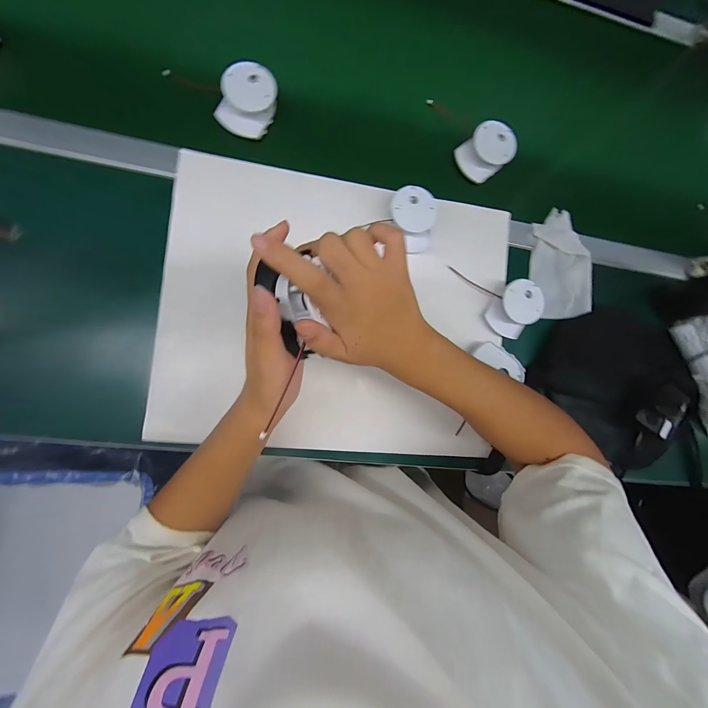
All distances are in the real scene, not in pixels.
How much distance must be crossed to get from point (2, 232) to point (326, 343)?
0.567 meters

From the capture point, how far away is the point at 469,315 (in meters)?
0.463

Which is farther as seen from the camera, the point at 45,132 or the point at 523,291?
the point at 45,132

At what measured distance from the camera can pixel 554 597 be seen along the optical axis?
211mm

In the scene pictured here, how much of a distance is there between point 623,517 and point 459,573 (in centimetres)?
15.9

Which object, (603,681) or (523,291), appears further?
(523,291)

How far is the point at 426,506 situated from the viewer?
1.036 ft

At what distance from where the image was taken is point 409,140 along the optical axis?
3.167 ft

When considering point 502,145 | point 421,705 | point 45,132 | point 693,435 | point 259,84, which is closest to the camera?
point 421,705

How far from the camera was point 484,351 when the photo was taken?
1.422 ft

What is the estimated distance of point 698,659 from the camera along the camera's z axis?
17.2 centimetres

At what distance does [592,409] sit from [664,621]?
14.09 inches

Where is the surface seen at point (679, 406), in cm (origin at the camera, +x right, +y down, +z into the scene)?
(48.6, 7.9, 45.5)

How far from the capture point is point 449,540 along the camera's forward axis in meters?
0.258

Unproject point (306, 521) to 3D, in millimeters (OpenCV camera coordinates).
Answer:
(-44, 155, 281)

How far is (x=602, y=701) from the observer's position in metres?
0.159

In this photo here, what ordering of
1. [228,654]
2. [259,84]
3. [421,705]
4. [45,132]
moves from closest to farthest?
[421,705] < [228,654] < [259,84] < [45,132]

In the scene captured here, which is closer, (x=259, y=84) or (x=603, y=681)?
(x=603, y=681)

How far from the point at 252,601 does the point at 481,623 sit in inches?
6.00

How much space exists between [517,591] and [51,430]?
2.468 feet

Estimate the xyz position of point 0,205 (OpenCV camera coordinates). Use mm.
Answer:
(-521, -219, 448)

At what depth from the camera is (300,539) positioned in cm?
25.5

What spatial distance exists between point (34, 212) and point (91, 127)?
0.871 ft
